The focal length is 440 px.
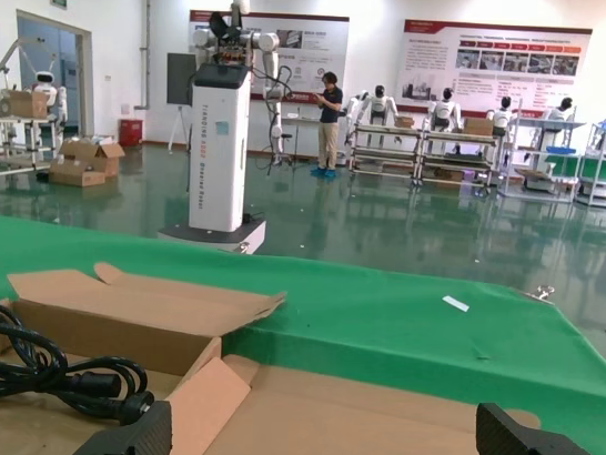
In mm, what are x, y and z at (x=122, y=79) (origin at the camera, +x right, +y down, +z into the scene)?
(-2779, -2283, 6614)

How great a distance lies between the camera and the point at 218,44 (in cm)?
250.3

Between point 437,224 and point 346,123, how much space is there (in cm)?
251.6

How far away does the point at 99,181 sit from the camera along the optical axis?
4822mm

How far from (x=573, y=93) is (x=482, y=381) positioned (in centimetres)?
691.2

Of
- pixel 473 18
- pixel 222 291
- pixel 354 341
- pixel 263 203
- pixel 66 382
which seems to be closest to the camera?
pixel 66 382

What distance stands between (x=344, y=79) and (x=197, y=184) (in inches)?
174.95

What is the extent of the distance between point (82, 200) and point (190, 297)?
401.9 cm

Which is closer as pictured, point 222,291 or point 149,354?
point 149,354

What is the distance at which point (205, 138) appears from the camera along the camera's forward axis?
8.205 ft

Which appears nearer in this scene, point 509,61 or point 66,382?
point 66,382

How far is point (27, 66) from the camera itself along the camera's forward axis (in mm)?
5327

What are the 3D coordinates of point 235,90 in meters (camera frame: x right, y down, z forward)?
(-0.374, -0.762, 2.415)

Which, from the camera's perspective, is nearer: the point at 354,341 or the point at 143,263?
the point at 354,341

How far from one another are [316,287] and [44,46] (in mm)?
6327

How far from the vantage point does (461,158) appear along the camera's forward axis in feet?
19.578

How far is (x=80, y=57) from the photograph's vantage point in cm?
600.5

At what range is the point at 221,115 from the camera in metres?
2.473

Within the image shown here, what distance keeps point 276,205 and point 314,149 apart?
2364 millimetres

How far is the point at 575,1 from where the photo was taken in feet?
19.218

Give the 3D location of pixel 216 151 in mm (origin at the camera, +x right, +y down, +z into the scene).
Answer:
(-500, -441, 2521)

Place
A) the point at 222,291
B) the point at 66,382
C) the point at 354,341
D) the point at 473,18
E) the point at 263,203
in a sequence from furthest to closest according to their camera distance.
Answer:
the point at 473,18 → the point at 263,203 → the point at 222,291 → the point at 354,341 → the point at 66,382

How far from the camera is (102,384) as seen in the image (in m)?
0.381
